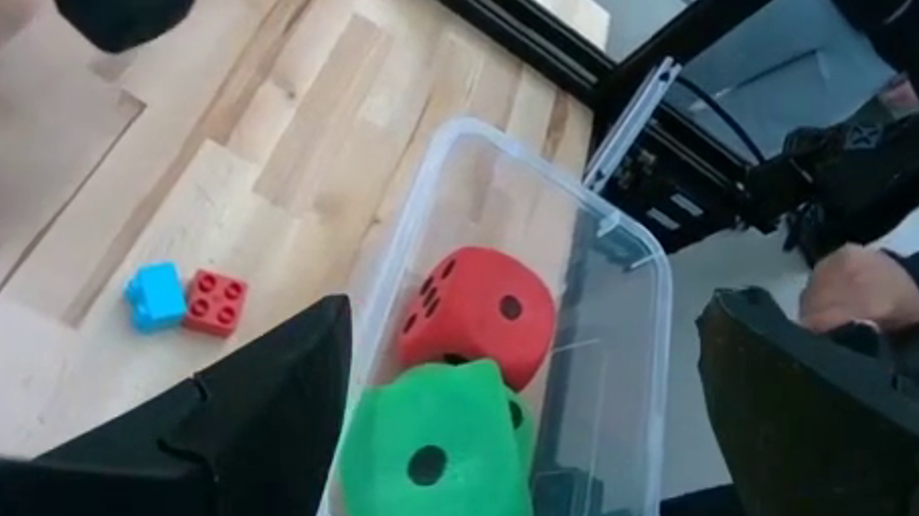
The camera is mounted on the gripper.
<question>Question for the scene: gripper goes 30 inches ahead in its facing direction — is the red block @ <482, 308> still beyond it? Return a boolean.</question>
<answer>False</answer>
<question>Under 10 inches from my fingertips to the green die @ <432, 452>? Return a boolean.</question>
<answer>True</answer>
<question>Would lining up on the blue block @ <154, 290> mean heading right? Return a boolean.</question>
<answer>False</answer>
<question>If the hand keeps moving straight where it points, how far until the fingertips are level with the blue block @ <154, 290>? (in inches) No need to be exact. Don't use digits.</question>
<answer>Nine inches</answer>
